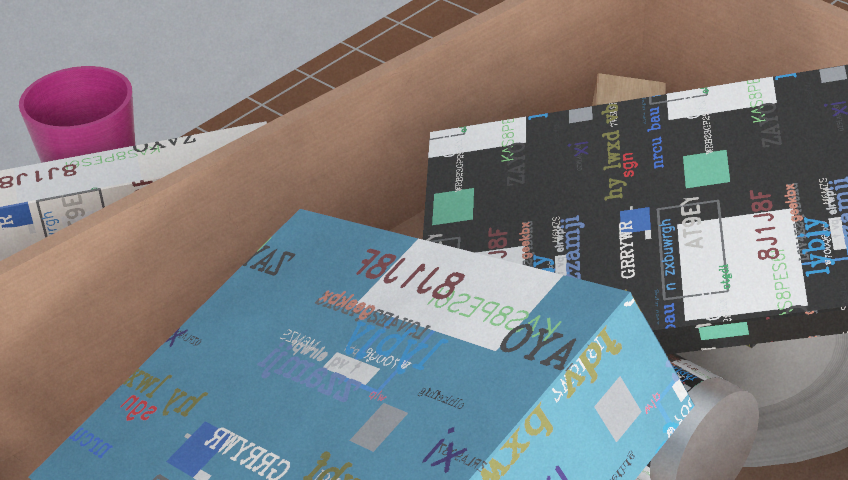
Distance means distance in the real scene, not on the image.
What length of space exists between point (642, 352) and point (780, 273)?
0.196 meters

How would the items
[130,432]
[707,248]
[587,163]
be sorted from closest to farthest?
[130,432] < [707,248] < [587,163]

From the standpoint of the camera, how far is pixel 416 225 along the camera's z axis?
3.007 feet

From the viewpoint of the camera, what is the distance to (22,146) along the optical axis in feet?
6.730

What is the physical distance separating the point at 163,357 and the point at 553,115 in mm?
274

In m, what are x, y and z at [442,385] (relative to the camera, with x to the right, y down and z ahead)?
(0.007, 0.052, 0.509)

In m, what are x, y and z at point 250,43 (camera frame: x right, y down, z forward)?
(-0.273, -0.310, 2.246)

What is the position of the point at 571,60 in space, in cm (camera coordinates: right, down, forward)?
(10.0, -12.1, 96.5)

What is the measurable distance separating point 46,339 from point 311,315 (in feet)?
0.741

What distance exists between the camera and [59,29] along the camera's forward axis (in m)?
2.297

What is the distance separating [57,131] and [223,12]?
1.496m

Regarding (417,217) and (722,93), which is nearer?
(722,93)

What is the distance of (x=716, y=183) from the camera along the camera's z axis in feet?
2.368

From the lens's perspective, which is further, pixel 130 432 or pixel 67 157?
pixel 67 157

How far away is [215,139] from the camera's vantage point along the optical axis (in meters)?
0.862

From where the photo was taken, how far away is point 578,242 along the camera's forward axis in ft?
2.368

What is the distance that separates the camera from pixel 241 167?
794 millimetres

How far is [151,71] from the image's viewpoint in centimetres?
219.3

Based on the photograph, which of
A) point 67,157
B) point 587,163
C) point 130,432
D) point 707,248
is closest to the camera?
point 130,432

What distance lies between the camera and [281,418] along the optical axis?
0.543 meters

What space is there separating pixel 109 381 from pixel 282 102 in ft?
0.996

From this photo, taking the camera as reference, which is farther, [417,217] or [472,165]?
[417,217]

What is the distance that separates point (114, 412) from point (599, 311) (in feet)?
0.750
